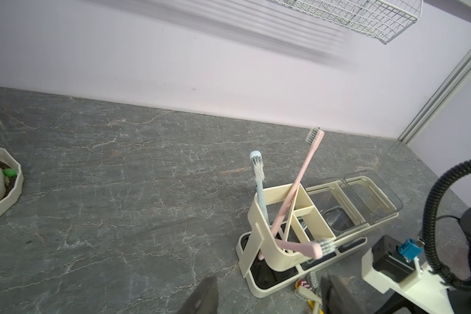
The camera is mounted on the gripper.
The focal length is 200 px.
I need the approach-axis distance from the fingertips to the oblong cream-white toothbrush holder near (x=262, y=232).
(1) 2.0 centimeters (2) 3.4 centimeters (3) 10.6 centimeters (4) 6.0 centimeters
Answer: 3
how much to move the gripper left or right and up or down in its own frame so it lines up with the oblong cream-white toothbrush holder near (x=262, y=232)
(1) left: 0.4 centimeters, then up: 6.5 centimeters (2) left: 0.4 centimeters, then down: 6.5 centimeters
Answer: 2
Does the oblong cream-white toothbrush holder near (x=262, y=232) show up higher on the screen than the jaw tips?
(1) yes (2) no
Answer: 1
